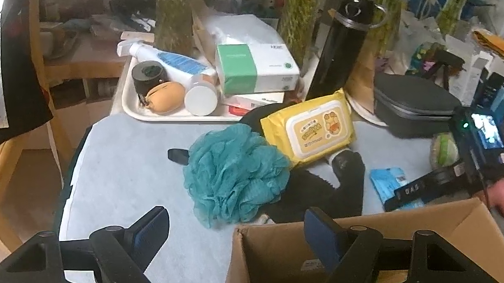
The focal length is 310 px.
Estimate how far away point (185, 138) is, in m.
0.472
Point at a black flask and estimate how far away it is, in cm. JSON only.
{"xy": [353, 19], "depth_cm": 42.9}
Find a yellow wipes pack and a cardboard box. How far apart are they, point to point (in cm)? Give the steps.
Yellow wipes pack: pixel (306, 131), depth ~ 41.7 cm
Cardboard box: pixel (272, 260), depth ~ 22.5 cm
Difference across the image ~ 12.9 cm
Depth difference = 41.7 - 22.5 = 19.2 cm
Total distance = sqrt(difference across the image**2 + depth difference**2) = sqrt(12.9**2 + 19.2**2) = 23.1 cm
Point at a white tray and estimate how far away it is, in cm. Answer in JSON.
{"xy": [131, 105], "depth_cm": 49.7}
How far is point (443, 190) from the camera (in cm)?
32.8
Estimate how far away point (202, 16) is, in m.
0.606
